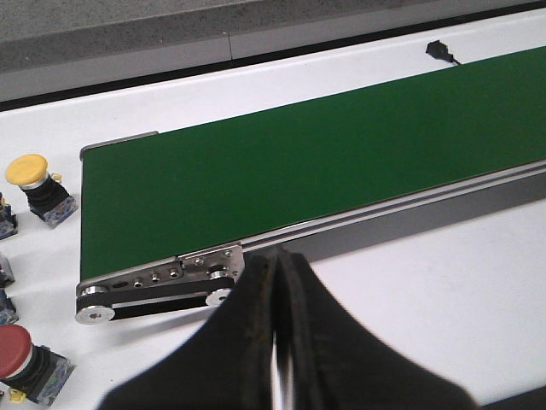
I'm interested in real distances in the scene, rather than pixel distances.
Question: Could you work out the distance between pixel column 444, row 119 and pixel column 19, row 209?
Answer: 461 mm

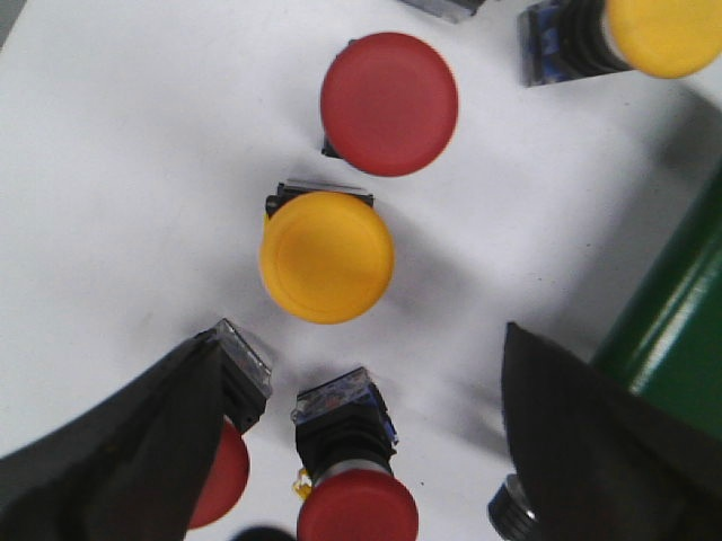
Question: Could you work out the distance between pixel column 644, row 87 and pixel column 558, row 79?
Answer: 51 mm

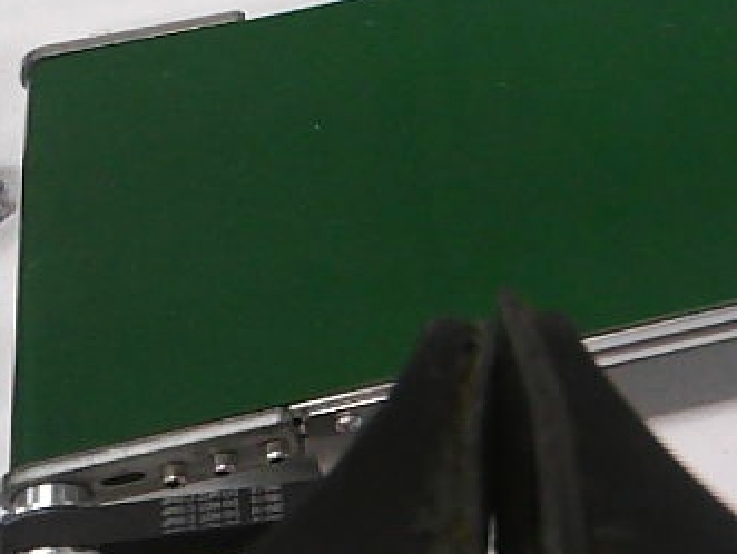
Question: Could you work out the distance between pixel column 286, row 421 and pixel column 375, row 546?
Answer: 239 mm

